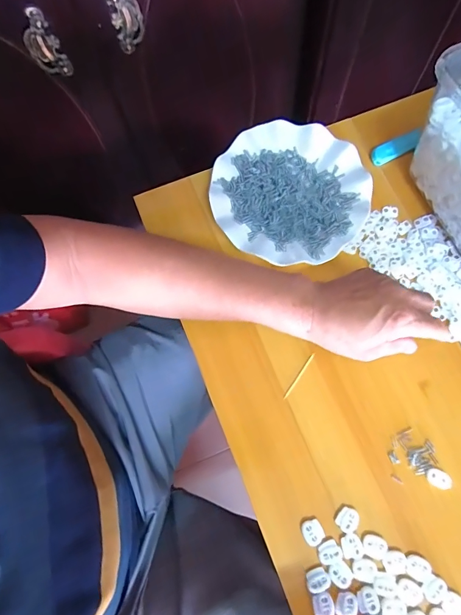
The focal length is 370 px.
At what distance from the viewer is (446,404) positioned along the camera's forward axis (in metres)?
0.38

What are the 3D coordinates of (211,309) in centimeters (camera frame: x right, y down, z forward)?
(-1.8, 0.2, 35.0)

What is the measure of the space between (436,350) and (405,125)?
313mm

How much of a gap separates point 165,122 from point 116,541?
747 mm

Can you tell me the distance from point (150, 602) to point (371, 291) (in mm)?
416

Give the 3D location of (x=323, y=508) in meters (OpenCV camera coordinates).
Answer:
(0.092, 0.200, 0.355)

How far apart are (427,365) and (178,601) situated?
0.38 meters

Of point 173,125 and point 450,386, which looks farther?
point 173,125

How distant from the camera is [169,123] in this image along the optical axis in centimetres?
78.9

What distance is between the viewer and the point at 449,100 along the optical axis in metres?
0.37

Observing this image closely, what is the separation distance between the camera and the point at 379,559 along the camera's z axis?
33.5cm

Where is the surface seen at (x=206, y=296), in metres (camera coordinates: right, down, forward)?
(-0.022, -0.010, 0.340)

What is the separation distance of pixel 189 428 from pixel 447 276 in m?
0.37

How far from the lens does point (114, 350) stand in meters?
0.48

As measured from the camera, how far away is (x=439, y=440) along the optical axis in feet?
1.20

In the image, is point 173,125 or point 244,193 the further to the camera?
point 173,125

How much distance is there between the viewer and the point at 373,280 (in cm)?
34.7

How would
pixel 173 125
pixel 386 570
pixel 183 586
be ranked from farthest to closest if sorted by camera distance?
1. pixel 173 125
2. pixel 183 586
3. pixel 386 570

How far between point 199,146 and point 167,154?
0.07 metres

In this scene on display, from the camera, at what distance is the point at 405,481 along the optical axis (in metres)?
0.36

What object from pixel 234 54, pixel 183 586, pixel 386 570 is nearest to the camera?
pixel 386 570

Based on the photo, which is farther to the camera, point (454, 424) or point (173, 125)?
point (173, 125)

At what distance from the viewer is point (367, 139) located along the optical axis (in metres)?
0.52
